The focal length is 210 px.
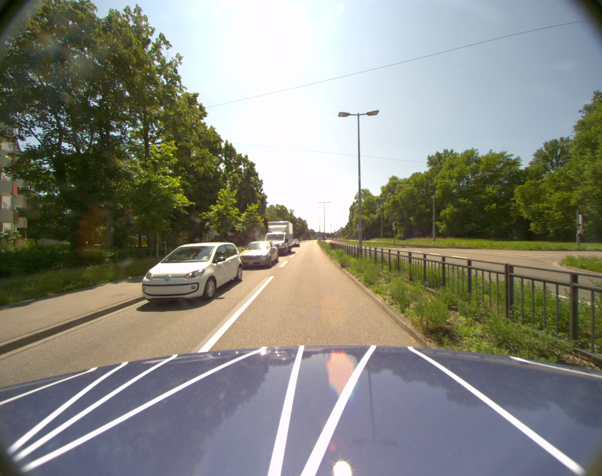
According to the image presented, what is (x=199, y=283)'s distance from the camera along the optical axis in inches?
199

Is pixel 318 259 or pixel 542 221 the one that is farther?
pixel 542 221

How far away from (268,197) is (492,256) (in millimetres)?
36148

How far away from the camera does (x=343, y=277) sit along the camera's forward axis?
886cm

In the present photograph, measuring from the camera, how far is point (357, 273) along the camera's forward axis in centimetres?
738

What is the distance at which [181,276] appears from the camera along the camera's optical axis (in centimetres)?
516

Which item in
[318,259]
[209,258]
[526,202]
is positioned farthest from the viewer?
[526,202]

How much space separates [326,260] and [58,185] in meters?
15.2

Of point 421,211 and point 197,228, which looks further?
point 421,211

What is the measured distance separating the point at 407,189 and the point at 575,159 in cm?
3044

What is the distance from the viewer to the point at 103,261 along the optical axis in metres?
11.7

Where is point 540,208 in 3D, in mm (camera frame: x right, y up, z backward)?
(37920, 5096, -33604)

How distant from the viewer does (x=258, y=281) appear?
27.3 ft

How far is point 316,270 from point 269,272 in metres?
2.42

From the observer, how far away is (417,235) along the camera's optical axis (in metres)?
60.6

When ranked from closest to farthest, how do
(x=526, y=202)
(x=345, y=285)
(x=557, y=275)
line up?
(x=345, y=285), (x=557, y=275), (x=526, y=202)

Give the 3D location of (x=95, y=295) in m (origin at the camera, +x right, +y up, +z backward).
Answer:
(-6.09, -1.61, -6.22)

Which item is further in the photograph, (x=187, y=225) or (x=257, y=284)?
(x=187, y=225)

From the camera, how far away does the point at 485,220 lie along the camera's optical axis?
47.8m

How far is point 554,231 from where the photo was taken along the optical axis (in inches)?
1543

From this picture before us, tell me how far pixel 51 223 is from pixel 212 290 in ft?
198

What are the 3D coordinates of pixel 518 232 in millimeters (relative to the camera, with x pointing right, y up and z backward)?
(48868, 1816, -47643)

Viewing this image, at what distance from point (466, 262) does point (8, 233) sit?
42605 millimetres
